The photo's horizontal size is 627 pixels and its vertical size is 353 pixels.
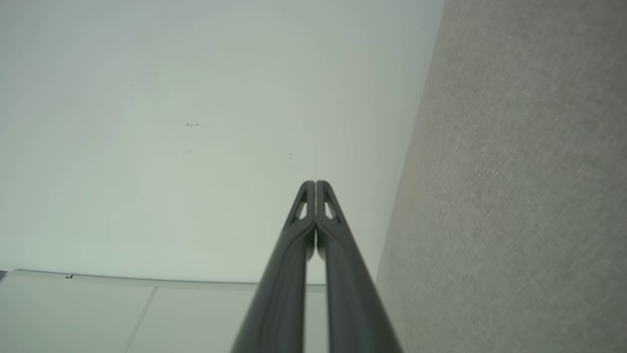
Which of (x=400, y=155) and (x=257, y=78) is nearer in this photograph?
(x=257, y=78)

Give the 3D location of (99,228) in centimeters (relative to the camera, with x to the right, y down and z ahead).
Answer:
(-79.0, 20.4, 86.0)

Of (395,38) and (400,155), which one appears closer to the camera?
(395,38)

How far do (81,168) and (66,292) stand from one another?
52.3cm

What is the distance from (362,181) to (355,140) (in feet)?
0.44

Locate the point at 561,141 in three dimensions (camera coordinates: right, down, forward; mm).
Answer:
(144, -18, 131)

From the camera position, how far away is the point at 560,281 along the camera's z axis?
0.13 m

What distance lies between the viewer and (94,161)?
27.48 inches

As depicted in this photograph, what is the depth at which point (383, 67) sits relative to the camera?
51.1 cm

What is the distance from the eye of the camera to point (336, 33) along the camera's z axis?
0.48 meters

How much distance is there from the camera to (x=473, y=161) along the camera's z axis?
0.21m

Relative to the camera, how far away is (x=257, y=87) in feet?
1.80

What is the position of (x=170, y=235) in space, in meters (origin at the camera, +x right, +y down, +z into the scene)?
(-0.518, 0.227, 0.864)

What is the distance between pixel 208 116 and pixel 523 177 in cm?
61.6

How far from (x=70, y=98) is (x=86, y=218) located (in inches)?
18.72

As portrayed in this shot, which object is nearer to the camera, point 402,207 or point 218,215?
point 402,207

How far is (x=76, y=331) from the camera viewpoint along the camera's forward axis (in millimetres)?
718

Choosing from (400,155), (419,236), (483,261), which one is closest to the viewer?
(483,261)

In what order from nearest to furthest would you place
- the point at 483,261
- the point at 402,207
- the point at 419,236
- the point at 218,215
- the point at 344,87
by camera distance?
the point at 483,261, the point at 419,236, the point at 402,207, the point at 344,87, the point at 218,215

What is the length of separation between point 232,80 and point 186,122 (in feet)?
0.58

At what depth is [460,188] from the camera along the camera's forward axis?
0.23m

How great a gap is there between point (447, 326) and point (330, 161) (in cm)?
46.0

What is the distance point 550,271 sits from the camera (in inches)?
5.41
